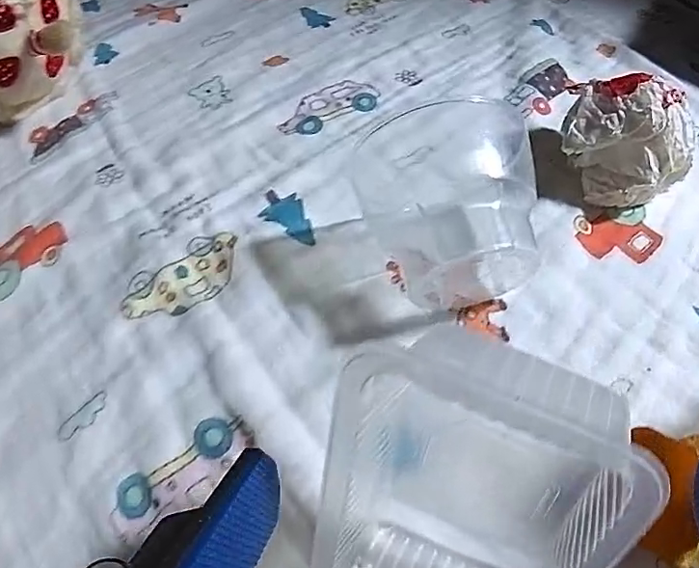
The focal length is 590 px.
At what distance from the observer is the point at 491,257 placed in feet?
0.602

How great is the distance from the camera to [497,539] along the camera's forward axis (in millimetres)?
150

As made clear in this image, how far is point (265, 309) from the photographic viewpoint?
0.202 meters

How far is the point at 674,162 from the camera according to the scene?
209mm

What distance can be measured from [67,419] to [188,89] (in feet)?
0.597

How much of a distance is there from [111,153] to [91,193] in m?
0.027

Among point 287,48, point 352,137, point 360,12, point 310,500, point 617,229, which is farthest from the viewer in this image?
point 360,12

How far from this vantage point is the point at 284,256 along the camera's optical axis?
21.7 centimetres

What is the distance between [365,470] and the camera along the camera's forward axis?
163 millimetres

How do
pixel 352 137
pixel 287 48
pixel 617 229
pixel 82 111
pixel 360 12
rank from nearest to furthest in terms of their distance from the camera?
pixel 617 229 < pixel 352 137 < pixel 82 111 < pixel 287 48 < pixel 360 12

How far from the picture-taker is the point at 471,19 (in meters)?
0.333

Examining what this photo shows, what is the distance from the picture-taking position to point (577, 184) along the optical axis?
238mm

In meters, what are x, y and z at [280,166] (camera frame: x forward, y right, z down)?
(0.248, -0.030, -0.049)

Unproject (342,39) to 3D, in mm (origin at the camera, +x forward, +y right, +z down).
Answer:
(318, -8, -138)

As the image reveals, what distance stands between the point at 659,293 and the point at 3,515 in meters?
0.243

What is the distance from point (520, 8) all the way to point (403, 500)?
12.52 inches

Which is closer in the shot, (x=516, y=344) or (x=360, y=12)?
(x=516, y=344)

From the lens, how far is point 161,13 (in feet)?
1.150

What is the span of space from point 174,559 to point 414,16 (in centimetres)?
33.1

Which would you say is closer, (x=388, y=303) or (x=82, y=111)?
(x=388, y=303)

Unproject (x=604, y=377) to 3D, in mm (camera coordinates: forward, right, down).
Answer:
(180, 83, 31)

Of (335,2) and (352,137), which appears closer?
(352,137)

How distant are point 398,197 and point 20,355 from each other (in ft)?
0.483
